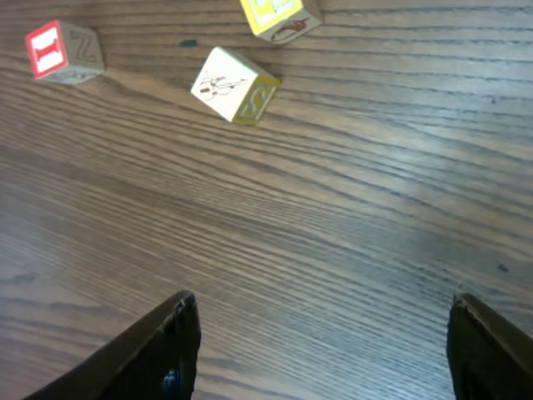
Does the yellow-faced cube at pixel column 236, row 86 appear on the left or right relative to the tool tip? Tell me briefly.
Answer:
The yellow-faced cube at pixel column 236, row 86? left.
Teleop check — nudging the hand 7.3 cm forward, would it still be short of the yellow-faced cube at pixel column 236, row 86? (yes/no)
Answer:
yes
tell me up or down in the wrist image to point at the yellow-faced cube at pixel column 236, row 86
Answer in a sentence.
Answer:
Go up to aim at the yellow-faced cube at pixel column 236, row 86.
